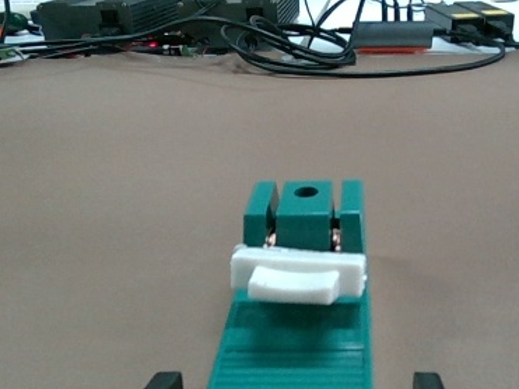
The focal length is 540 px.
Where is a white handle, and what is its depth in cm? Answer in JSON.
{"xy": [300, 273], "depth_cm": 15.0}
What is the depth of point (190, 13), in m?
0.64
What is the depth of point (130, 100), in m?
0.47
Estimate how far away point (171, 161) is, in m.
0.35
